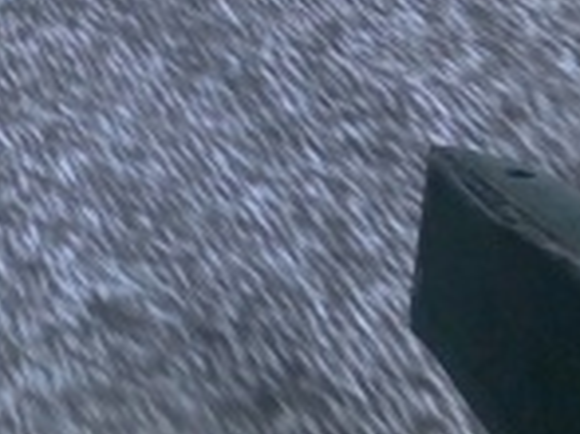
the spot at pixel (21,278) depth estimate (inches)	6
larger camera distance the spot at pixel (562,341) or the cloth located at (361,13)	cloth located at (361,13)
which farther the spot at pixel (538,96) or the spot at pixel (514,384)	spot at pixel (538,96)
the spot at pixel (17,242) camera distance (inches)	6
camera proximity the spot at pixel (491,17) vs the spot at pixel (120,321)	spot at pixel (120,321)
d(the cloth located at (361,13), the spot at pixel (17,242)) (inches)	4
